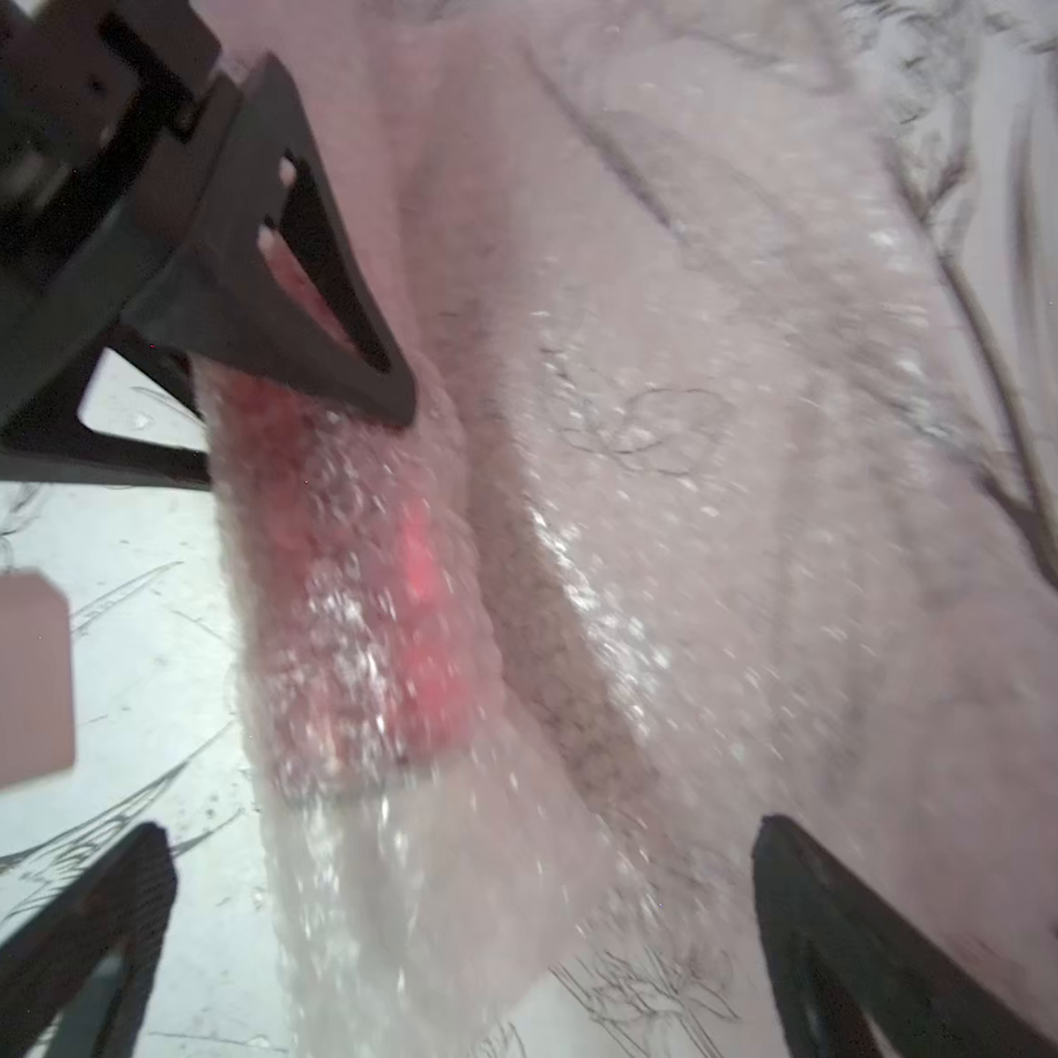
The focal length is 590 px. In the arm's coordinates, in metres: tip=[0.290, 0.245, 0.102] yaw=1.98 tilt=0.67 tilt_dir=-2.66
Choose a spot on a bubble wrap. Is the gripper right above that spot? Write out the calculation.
Bubble wrap: at (728, 550)
Where the gripper would land: (482, 758)
Error right in the picture ≈ 0.080 m
Error up in the picture ≈ 0.060 m
Picture right, in the arm's axes = (cos(yaw), sin(yaw)) = (cos(1.98), sin(1.98)) = (-0.398, 0.917)
Picture up, in the arm's axes = (-sin(yaw), cos(yaw)) = (-0.917, -0.398)
Move = error right × picture right + error up × picture up = 0.080 × (-0.398, 0.917) + 0.060 × (-0.917, -0.398) = (-0.087, 0.049) m
Goal = tip + move = (0.290, 0.245) + (-0.087, 0.049) = (0.203, 0.294) m
Length of the move = √((-0.087)² + 0.049²) = 0.100 m
Lined up (within 0.02 m)? 0.100 ≥ 0.02, so no
